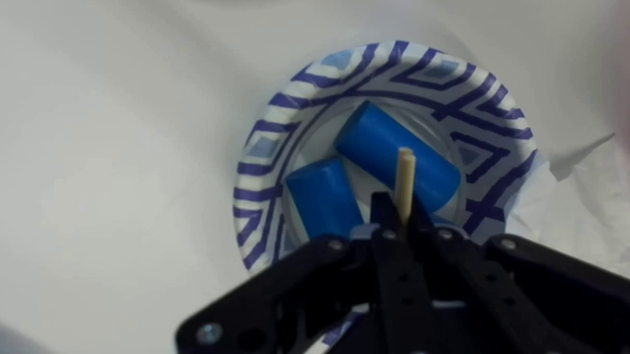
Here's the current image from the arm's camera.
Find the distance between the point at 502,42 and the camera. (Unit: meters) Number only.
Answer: 0.214
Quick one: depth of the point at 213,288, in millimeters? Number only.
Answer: 211
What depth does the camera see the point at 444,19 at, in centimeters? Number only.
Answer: 20.6
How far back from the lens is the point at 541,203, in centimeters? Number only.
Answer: 18.7
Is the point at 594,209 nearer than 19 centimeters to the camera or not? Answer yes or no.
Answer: no
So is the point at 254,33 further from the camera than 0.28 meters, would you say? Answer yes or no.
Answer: no
